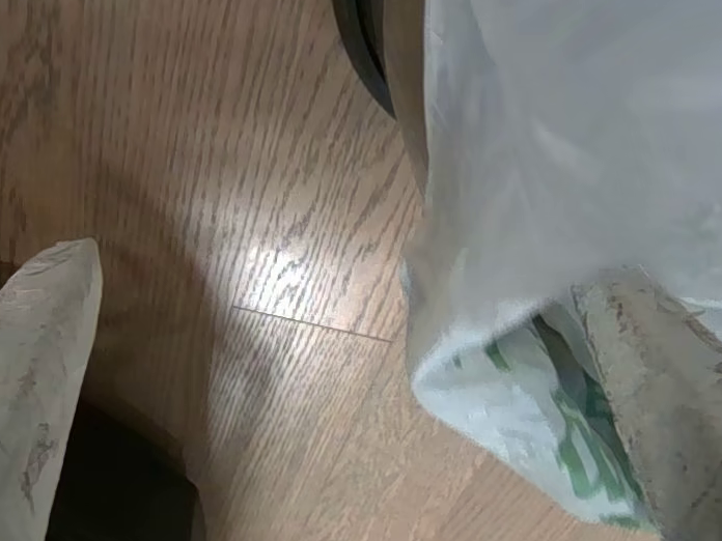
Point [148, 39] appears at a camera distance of 39.8 centimeters.
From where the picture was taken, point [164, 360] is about 53.2 centimeters away.
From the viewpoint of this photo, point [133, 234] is 46.7 centimeters away.
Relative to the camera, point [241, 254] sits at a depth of 48.5 centimeters.
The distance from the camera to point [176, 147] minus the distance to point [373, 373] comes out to -12.0 centimeters.
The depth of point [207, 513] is 64.2 centimeters.
